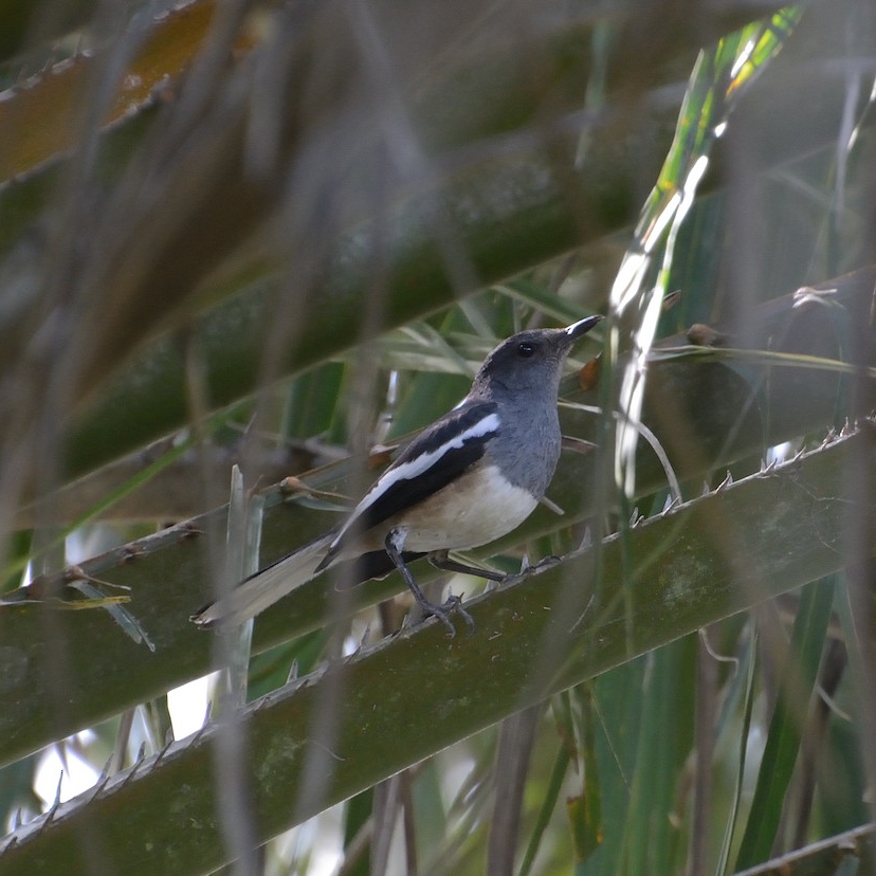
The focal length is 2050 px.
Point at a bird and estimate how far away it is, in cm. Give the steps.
Location: (442, 484)
Edge pixels: (199, 624), (599, 320)
Size in the image = √((599 - 199)² + (624 - 320)²) = 502 px
Real size ≈ 19.0 cm
Depth = focal length · real size / size in the image = 2050 · 19.0 / 502 = 77.6 cm
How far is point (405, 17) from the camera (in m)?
0.378
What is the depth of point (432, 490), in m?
0.785
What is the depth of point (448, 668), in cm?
54.1
